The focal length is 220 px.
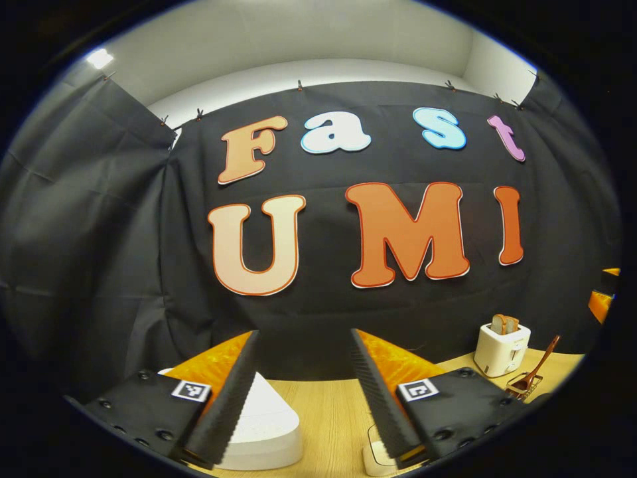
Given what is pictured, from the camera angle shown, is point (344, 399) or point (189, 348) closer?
point (344, 399)

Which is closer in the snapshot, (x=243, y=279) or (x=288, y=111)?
(x=243, y=279)

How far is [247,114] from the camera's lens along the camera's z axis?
786mm

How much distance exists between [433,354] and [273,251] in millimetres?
621

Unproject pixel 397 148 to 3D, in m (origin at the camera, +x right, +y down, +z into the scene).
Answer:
(0.257, -0.326, 0.587)

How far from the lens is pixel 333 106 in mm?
698

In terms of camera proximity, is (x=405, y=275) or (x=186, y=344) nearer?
(x=405, y=275)

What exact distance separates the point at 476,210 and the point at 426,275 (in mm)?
291

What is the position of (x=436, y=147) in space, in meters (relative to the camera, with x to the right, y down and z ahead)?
(0.398, -0.343, 0.568)

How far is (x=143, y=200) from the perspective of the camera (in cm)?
63.7

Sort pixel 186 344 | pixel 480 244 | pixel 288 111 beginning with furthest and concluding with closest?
pixel 288 111, pixel 186 344, pixel 480 244

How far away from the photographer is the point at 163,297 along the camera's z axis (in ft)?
1.96

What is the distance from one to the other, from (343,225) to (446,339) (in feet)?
1.70

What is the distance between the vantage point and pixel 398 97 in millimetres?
638

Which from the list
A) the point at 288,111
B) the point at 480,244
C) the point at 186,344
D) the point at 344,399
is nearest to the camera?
the point at 344,399

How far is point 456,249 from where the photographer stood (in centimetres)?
51.3

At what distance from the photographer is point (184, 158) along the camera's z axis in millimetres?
788

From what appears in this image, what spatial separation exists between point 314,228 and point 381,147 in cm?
36.8

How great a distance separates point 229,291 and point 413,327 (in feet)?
1.86

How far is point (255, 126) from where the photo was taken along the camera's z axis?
74.2 centimetres

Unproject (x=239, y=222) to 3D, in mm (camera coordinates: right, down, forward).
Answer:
(-241, -59, 612)

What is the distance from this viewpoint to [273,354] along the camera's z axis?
0.54 meters

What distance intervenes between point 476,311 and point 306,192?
0.67 metres
